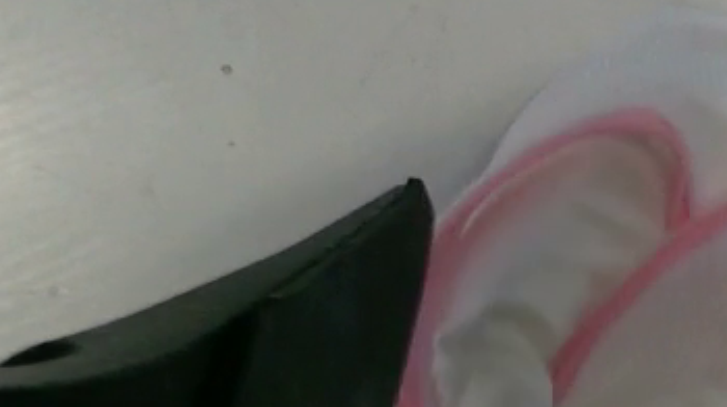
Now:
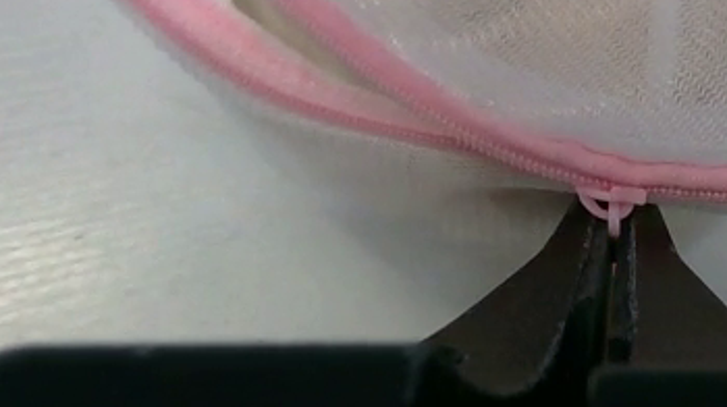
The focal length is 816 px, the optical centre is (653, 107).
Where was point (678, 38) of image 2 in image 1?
out of view
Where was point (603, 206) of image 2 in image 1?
on the gripper
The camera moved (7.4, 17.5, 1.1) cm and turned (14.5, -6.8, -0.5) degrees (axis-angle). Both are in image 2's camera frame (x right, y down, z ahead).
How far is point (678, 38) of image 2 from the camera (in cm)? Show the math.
Match in image 1: out of view, so can't triangulate
Depth ~ 12.5 cm
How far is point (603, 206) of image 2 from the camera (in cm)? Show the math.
Match in image 1: it moves with the camera, so can't triangulate
Depth ~ 12.5 cm
